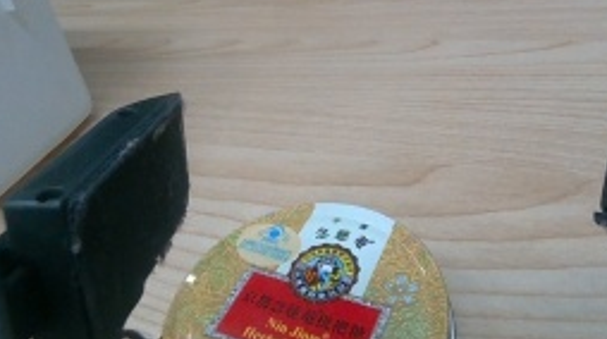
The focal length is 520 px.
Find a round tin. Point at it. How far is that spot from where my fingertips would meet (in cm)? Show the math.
Where the fingertips would meet: at (384, 130), depth ~ 11.2 cm
Round tin: at (311, 309), depth ~ 12.4 cm
Ahead = object depth - fingertip depth = 12.4 - 11.2 = 1.2 cm
Right of the fingertips ~ -1.6 cm
Down from the fingertips ~ 4.4 cm
Total distance = sqrt(ahead**2 + right**2 + down**2) = sqrt(1.2**2 + (-1.6)**2 + 4.4**2) = 4.8 cm
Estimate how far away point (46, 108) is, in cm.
22.8
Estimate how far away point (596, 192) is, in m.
0.171
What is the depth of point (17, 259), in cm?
6.4
